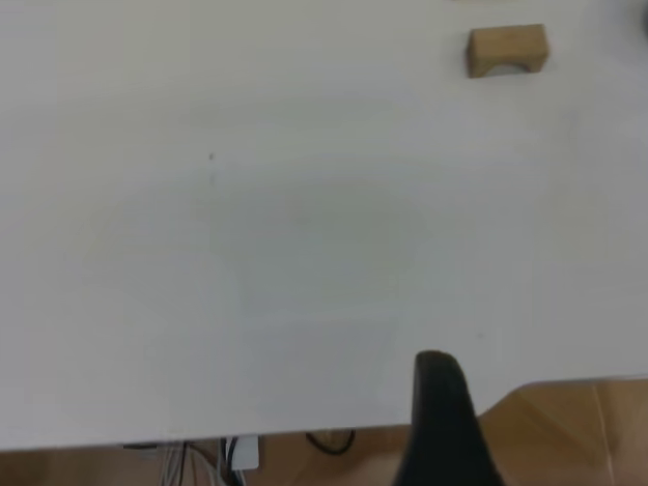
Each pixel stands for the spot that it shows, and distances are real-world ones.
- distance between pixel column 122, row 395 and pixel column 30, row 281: 4.8 inches
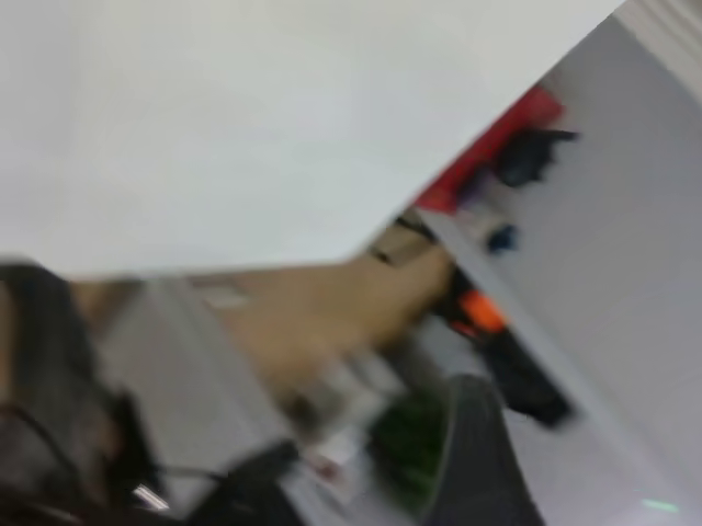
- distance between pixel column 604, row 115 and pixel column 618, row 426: 27.5 inches
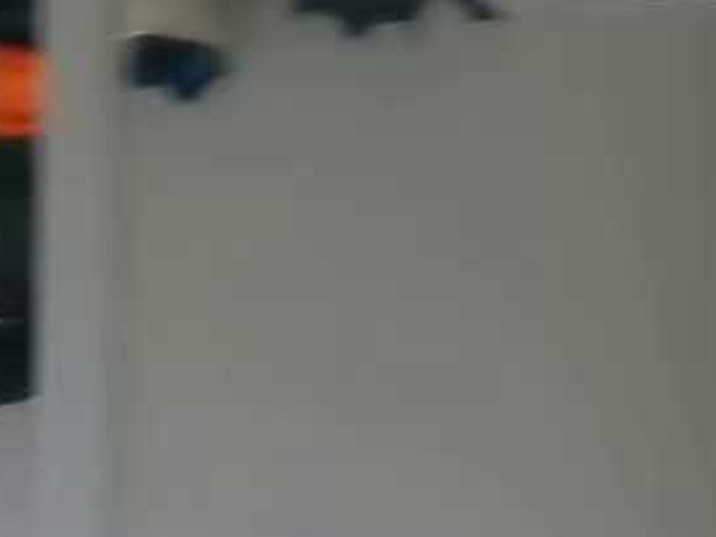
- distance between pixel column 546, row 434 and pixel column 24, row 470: 196.8 inches
